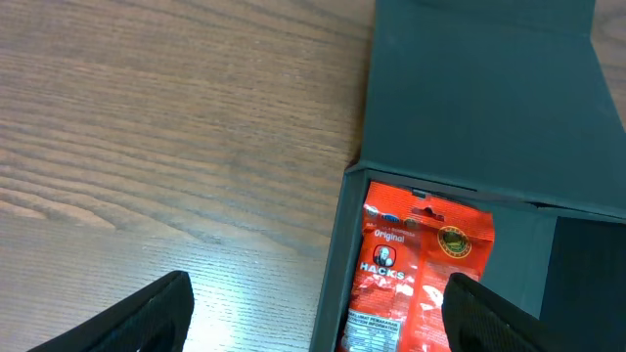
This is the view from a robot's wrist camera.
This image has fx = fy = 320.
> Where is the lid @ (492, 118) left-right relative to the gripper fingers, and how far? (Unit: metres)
Right by 0.13 m
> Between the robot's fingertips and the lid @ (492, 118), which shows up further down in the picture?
The robot's fingertips
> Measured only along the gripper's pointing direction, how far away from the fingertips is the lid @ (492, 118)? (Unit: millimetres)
158 mm
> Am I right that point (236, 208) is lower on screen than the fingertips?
No
